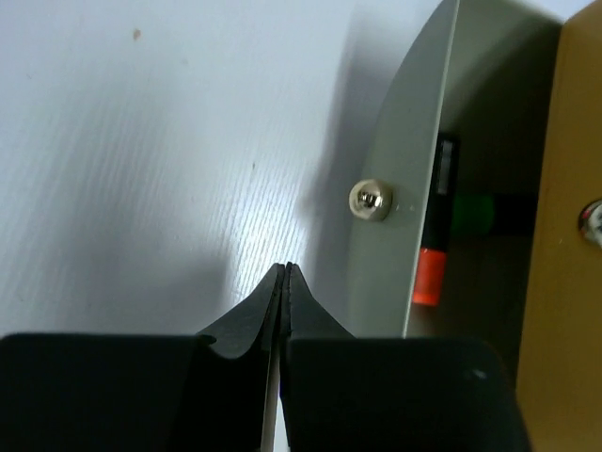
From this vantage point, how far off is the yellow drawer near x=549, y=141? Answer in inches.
6.7 inches.
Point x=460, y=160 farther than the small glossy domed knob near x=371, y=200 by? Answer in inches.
2.4 inches.
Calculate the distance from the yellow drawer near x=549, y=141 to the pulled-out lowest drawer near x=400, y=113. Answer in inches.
2.8 inches.
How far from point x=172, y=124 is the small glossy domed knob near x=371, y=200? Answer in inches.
5.0 inches.
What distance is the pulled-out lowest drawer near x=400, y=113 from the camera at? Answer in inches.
7.7 inches.
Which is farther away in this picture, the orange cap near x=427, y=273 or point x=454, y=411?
The orange cap near x=427, y=273.
